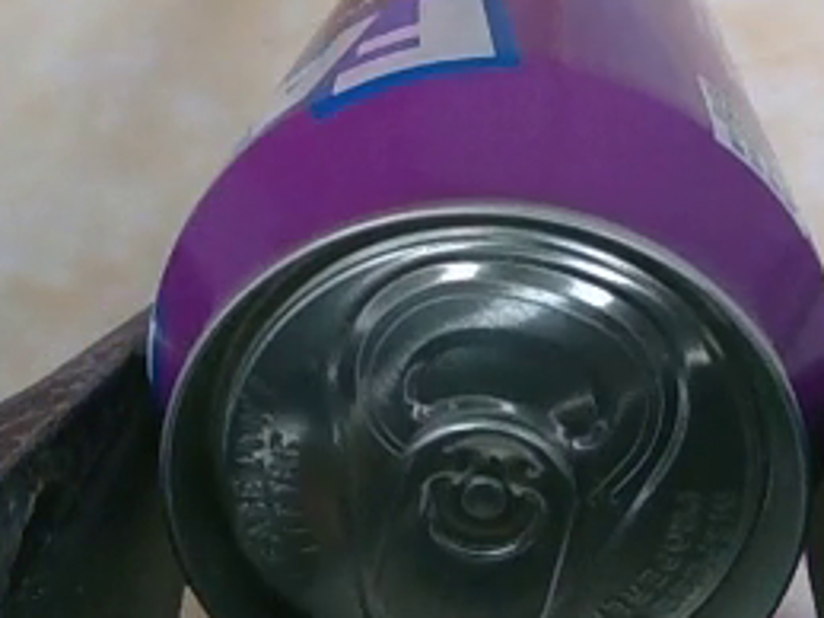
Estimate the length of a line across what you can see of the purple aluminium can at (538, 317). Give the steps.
Real size ≈ 5.8 cm
Endpoints: (166, 490), (787, 203)
Apparent size = √((787 - 166)² + (490 - 203)²) = 684 px
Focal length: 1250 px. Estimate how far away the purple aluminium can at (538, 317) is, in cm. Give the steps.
Depth = focal length × real size / apparent size = 1250 × 5.8 / 684 = 10.6 cm
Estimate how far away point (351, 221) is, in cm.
9.5
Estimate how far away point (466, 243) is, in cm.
9.6
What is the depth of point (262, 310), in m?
0.099
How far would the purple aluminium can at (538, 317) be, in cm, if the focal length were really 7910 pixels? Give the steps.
Depth = focal length × real size / apparent size = 7910 × 5.8 / 684 = 67.1 cm
